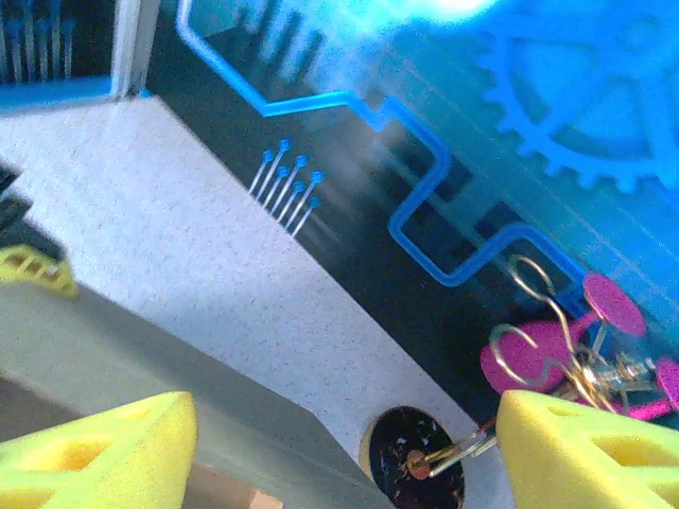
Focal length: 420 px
1. depth of the spot at (549, 408)
7.9 centimeters
2. Checking: how far is the spot at (311, 352) from my camera right now?
59.2 centimeters
3. Give me the depth of the spot at (272, 73).
60.6 centimeters
4. Which lies at a shorter distance from the camera: the spot at (505, 110) or the spot at (480, 392)?
The spot at (505, 110)
